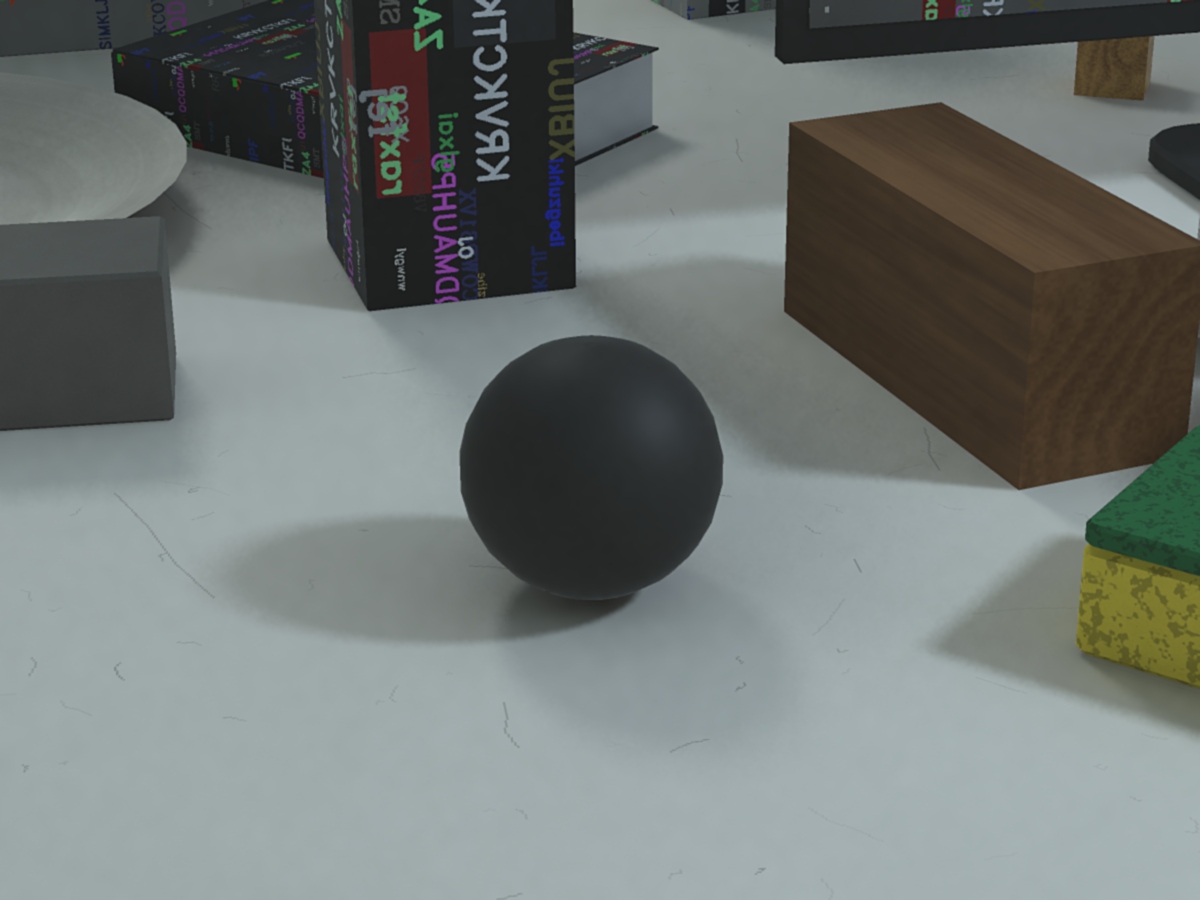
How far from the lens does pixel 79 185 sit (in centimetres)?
89.4

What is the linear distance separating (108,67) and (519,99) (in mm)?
343

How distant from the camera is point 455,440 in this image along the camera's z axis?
709mm

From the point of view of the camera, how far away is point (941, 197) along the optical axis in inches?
27.78

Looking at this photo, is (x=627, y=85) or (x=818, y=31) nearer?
(x=818, y=31)

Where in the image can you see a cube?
[1114,68]

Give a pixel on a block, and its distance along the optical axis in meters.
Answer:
(993, 291), 0.671 meters

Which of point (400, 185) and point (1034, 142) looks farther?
point (1034, 142)

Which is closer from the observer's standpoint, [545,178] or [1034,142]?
[545,178]

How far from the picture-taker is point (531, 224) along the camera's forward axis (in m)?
0.805

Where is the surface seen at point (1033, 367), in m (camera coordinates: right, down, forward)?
(0.118, -0.022, 0.662)

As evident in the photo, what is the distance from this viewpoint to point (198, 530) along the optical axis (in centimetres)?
65.7

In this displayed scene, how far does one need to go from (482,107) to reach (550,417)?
0.225m

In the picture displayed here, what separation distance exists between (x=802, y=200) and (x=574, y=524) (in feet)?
0.735

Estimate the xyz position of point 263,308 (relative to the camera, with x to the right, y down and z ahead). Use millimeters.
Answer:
(-111, -47, 805)

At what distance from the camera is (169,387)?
0.717 metres

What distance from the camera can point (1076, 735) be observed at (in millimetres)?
560

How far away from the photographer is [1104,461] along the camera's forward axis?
685mm

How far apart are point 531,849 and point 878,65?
0.615 metres
